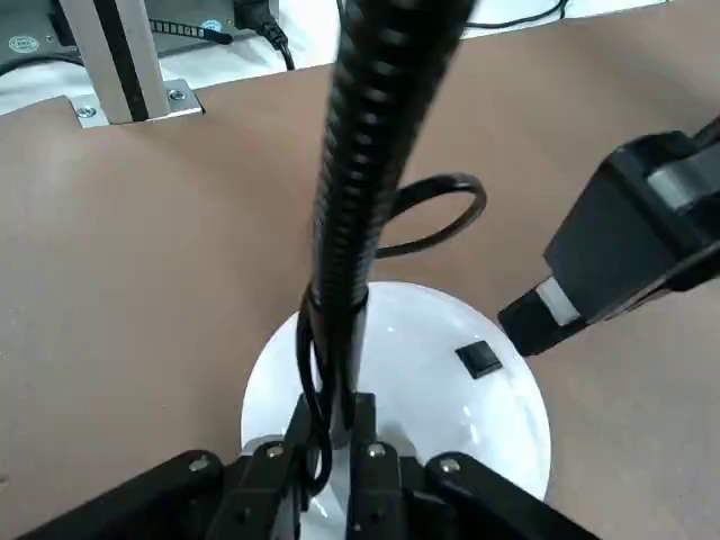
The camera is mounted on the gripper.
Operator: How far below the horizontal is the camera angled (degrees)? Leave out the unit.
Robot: 54
